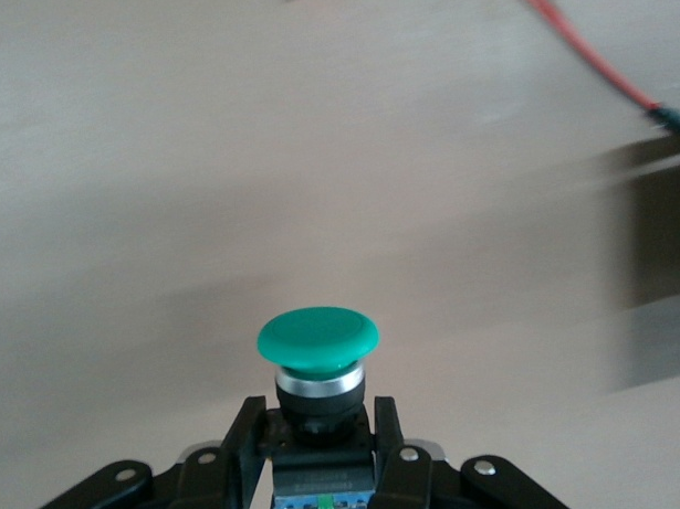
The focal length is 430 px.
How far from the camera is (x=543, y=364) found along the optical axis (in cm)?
31.0

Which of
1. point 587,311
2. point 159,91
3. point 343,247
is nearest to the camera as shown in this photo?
point 159,91

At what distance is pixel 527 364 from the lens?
12.14 inches

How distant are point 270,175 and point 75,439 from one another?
228 mm

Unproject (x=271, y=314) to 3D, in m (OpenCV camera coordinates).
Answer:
(-0.044, 0.038, 0.277)

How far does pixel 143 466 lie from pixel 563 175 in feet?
0.875

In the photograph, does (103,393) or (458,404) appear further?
(458,404)

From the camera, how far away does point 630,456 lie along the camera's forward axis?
348mm

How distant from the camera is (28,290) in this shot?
25.7 cm

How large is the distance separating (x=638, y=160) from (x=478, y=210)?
0.350 ft

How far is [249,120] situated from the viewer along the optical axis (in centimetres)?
23.8

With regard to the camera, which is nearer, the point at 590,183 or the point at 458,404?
the point at 590,183

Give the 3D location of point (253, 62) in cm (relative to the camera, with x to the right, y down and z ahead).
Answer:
(-4.6, -10.2, 22.9)

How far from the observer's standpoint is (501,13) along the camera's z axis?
9.12 inches

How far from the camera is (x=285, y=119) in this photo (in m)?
0.239

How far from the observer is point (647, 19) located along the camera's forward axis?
239 mm

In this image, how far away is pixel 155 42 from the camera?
22.1 cm

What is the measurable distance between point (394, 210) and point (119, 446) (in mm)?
249

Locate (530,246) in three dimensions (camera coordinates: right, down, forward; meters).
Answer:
(0.125, -0.005, 0.278)

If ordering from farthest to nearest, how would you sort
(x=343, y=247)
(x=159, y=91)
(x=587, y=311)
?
(x=587, y=311)
(x=343, y=247)
(x=159, y=91)

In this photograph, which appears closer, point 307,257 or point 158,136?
point 158,136

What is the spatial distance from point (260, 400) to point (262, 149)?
0.469 feet

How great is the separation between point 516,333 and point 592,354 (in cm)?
6.5
